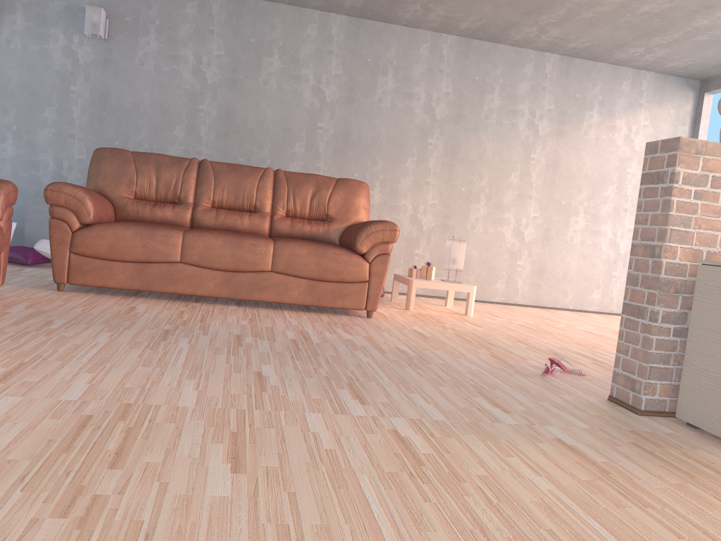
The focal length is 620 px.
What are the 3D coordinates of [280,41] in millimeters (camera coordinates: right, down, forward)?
(-709, -2034, 5541)

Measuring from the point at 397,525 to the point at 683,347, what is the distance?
1.64 meters

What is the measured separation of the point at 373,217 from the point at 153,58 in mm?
2358

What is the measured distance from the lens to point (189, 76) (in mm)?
5421

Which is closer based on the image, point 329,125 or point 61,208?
point 61,208

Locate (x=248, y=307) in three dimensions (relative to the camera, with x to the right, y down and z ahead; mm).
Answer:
(-715, 237, 4000)

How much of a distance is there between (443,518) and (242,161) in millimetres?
4677

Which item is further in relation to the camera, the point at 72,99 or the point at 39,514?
the point at 72,99

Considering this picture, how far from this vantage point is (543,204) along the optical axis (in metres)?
6.15

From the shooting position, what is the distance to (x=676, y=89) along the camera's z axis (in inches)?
249

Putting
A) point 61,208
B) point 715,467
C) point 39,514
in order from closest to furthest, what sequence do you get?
point 39,514
point 715,467
point 61,208

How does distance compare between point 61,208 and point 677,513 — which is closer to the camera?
point 677,513

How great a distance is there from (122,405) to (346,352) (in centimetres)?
129

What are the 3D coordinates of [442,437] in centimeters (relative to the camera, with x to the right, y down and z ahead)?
(24, 49, 185)

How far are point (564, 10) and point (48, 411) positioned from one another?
4725mm

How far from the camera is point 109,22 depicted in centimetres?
526

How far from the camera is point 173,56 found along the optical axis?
5.38 metres

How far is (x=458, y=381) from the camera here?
8.52 feet

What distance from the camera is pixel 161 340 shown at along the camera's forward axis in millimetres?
2722

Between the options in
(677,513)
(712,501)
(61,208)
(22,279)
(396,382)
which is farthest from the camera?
(22,279)

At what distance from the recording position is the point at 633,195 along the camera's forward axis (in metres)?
6.33

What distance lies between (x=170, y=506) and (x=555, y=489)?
0.92 m

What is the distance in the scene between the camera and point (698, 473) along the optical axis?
1787 millimetres
